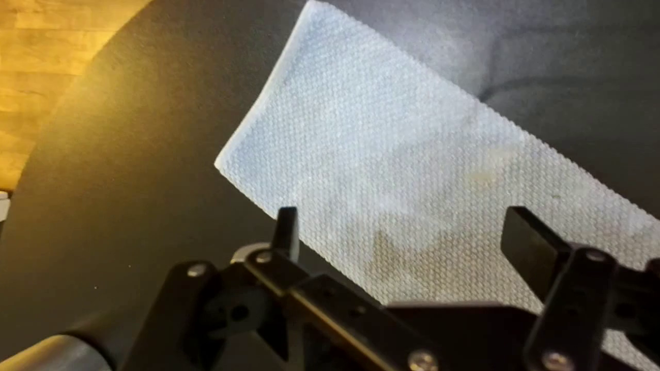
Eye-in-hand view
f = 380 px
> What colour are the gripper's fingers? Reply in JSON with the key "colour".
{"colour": "black"}
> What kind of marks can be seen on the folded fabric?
Faint brownish stains
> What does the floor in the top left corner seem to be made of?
Wood
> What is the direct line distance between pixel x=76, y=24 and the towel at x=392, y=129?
approx. 1.518 m
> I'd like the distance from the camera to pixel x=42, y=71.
approx. 1.429 m
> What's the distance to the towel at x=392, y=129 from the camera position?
approx. 0.305 m
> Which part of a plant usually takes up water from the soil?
The roots
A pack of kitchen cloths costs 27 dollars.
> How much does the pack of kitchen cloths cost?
The pack of kitchen cloths costs 27 dollars.
